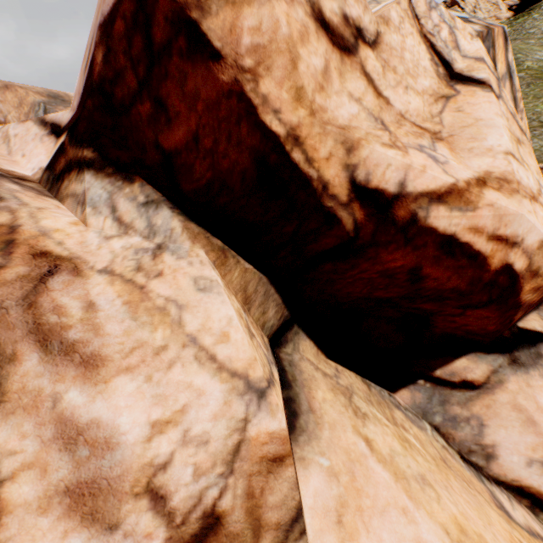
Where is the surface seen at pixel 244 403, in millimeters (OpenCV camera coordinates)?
(-283, 1397, 2875)

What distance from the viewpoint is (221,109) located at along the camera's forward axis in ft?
11.8

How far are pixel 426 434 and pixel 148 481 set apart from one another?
490cm

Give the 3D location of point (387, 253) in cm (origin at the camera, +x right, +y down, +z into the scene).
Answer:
(185, -29, 435)

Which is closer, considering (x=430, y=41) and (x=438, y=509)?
(x=438, y=509)

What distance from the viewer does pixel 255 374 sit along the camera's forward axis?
10.2ft

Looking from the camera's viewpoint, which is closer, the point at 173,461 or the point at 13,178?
the point at 173,461

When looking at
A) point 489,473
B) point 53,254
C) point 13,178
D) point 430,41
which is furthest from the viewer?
point 430,41

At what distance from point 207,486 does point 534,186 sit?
280 inches

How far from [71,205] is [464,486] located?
296 inches

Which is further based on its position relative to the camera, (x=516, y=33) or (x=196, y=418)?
(x=516, y=33)

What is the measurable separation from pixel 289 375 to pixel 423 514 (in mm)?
2391

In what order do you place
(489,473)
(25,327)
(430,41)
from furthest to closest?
(430,41)
(489,473)
(25,327)

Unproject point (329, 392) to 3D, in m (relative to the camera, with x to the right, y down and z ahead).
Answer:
(1.00, 2.08, 4.68)

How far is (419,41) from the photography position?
6.21 m

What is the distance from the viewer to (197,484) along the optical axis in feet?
8.73

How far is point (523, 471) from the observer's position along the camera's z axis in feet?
15.9

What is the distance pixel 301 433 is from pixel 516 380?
4.31 meters

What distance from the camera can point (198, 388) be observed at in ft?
9.32

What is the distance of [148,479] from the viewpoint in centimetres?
262

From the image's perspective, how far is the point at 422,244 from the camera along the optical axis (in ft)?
14.2

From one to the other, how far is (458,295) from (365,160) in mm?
2789

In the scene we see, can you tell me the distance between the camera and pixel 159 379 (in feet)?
9.21
